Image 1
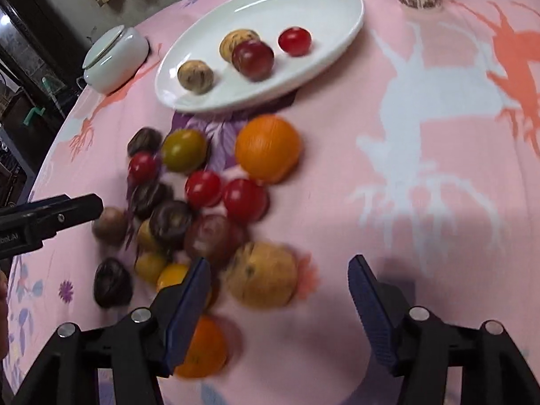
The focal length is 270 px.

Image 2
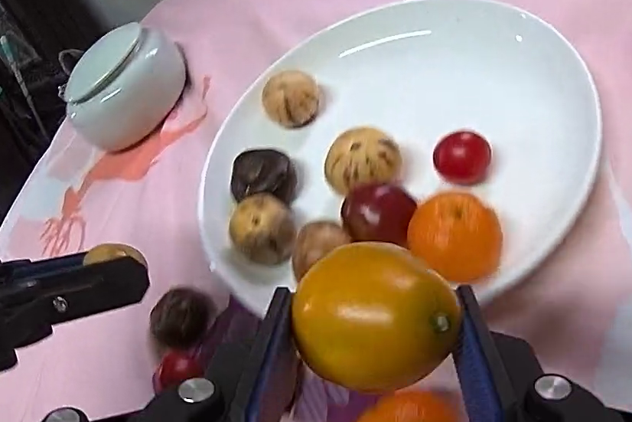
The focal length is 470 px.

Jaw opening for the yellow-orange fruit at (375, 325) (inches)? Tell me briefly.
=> Width-wise, the yellow-orange fruit at (375, 325) comes in at 1.5 in.
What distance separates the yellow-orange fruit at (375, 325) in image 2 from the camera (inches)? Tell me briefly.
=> Measured from the camera, the yellow-orange fruit at (375, 325) in image 2 is 3.8 in away.
